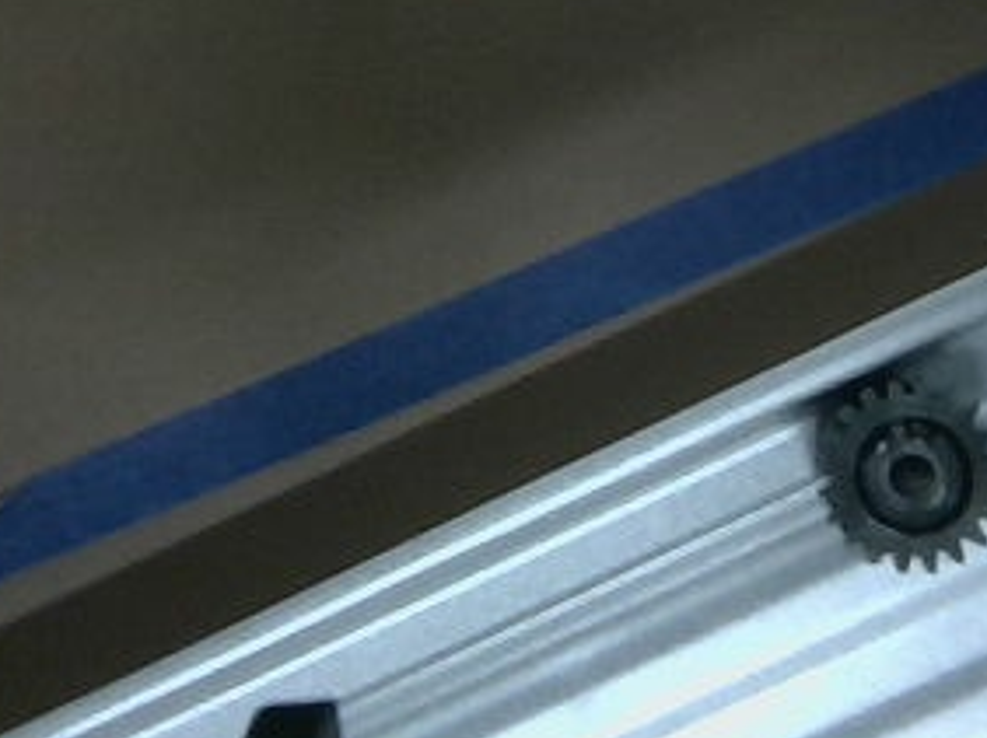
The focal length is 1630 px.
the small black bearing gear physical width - 2 cm
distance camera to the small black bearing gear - 19 cm
